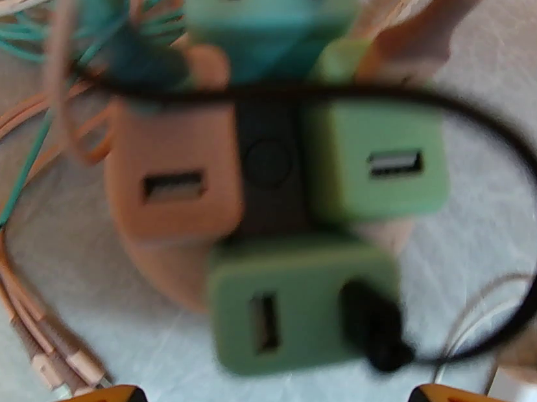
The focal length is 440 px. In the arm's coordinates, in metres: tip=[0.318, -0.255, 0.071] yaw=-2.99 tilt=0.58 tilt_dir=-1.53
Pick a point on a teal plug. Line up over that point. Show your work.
Teal plug: at (273, 290)
Going straight down, the gripper lands at: (229, 327)
Gap right in the image ≈ 0.006 m
Gap up in the image ≈ 0.024 m
Image right, in the arm's axes = (cos(yaw), sin(yaw)) = (cos(-2.99), sin(-2.99)) = (-0.989, -0.151)
Image up, in the arm's axes = (-sin(yaw), cos(yaw)) = (0.151, -0.989)
Move = gap right · image right + gap up · image up = 0.006 · (-0.989, -0.151) + 0.024 · (0.151, -0.989) = (-0.002, -0.025) m
Target = tip + move = (0.318, -0.255) + (-0.002, -0.025) = (0.316, -0.280) m
Distance to move = √((-0.002)² + (-0.025)²) = 0.025 m
Lined up to begin with (within 0.02 m)? 0.025 ≥ 0.02, so no
